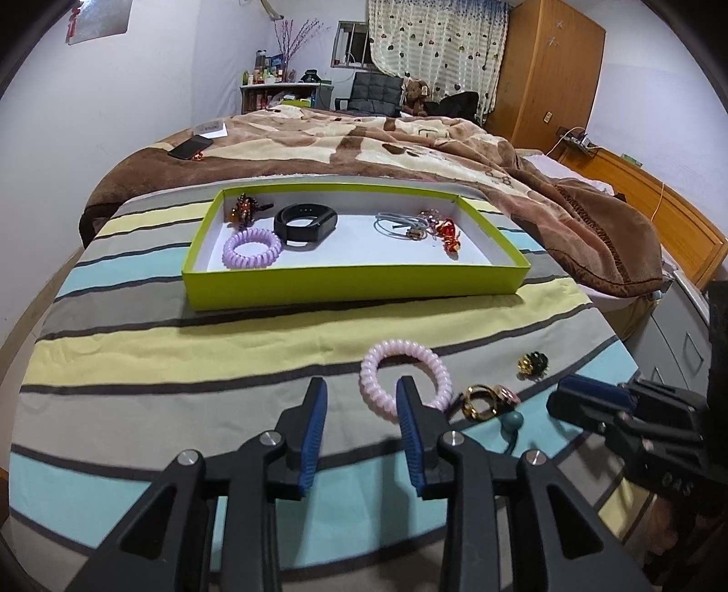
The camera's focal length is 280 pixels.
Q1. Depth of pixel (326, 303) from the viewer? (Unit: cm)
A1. Depth: 19.3 centimeters.

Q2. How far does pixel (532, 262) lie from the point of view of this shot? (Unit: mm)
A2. Estimated at 286 millimeters.

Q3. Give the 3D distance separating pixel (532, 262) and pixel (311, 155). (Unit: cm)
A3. Roughly 61.9 centimeters.

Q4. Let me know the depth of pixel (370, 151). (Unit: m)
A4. About 0.749 meters from the camera.

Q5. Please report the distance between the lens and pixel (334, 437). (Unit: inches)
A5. Somewhere near 5.1 inches.

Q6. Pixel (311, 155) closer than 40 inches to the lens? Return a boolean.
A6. True

